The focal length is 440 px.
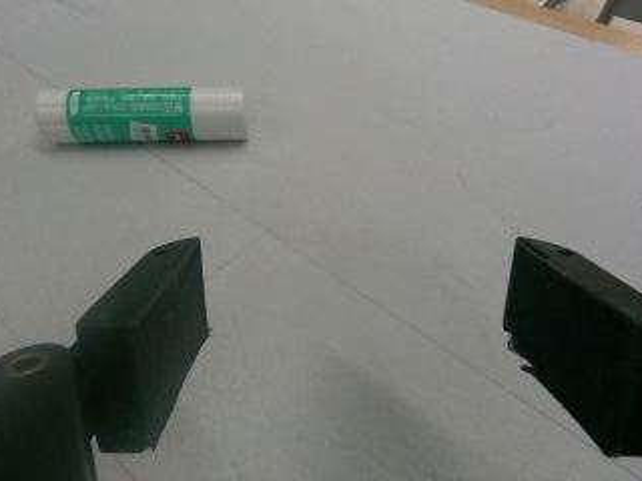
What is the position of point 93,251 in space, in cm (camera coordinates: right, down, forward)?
(-9.0, 0.4, 17.2)

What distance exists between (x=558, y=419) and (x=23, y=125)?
271 mm

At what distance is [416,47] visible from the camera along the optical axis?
0.300 m

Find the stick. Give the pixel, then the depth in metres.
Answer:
(141, 113), 0.201 metres

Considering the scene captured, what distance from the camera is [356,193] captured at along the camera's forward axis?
0.202 m

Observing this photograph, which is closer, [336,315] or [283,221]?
[336,315]

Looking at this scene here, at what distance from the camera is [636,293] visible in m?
0.072

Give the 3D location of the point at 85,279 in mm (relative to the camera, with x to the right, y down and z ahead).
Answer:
(-89, 15, 163)

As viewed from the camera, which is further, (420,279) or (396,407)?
(420,279)

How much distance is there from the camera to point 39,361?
0.061 metres

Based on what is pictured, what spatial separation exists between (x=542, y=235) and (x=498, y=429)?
0.304ft

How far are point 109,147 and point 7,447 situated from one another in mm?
193

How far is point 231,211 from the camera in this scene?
0.190 m

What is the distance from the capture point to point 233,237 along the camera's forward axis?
0.591 feet

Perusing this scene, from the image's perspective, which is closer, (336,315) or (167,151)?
(336,315)

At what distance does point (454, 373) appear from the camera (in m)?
0.147

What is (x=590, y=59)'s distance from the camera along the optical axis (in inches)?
11.93

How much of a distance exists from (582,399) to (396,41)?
28.4 centimetres
